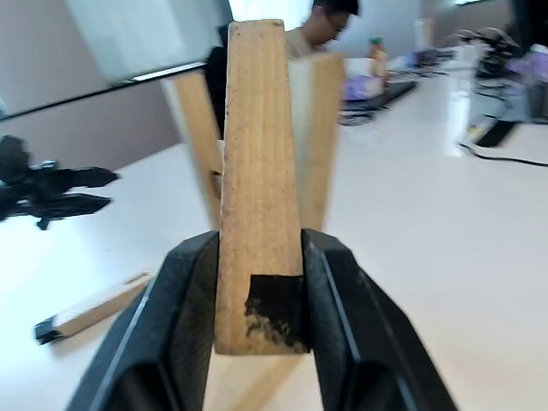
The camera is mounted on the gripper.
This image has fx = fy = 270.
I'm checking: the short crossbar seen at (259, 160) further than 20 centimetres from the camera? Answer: nope
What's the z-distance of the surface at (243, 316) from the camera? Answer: about 7.7 centimetres
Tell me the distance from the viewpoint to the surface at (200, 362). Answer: about 6.4 centimetres
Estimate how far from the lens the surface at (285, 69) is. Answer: about 12.1 centimetres
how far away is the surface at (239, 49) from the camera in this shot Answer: about 12.5 centimetres
